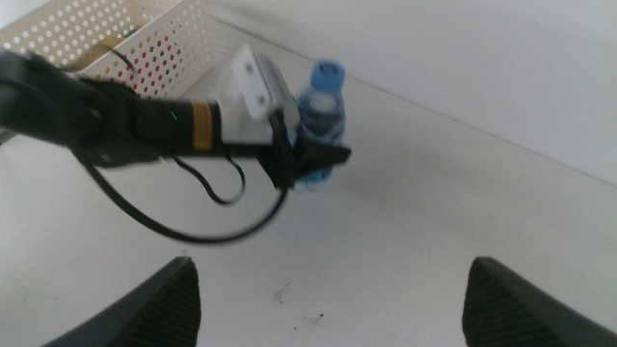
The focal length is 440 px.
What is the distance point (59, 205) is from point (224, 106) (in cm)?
32.0

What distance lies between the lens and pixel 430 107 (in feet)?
2.22

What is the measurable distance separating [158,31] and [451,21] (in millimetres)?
383

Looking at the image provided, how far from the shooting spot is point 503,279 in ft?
0.33

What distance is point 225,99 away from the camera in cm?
40.0

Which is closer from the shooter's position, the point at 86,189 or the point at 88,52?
the point at 86,189

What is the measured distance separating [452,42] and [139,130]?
0.42 m

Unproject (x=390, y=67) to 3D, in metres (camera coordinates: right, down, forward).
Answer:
(0.125, -0.162, 0.672)

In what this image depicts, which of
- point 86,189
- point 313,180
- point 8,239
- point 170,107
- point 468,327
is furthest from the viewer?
point 86,189

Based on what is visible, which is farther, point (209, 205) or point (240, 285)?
point (209, 205)

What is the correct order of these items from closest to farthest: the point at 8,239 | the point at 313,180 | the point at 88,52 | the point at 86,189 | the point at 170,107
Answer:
the point at 170,107 < the point at 313,180 < the point at 8,239 < the point at 86,189 < the point at 88,52

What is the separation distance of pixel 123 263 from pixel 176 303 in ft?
1.52

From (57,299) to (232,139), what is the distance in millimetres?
284

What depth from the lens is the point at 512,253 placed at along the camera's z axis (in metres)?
0.52

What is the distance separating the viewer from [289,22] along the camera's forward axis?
2.448 feet

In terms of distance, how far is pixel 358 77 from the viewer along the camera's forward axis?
0.73 meters

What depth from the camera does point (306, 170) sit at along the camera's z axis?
436 millimetres

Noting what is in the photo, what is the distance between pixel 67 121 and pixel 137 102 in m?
0.06

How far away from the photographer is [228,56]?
2.556 ft

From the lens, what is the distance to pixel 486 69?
0.57 m

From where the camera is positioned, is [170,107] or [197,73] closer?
[170,107]

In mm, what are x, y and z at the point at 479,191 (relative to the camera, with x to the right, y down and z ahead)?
(228, 24, 585)

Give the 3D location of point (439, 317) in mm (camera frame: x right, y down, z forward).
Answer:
(141, 154, 472)
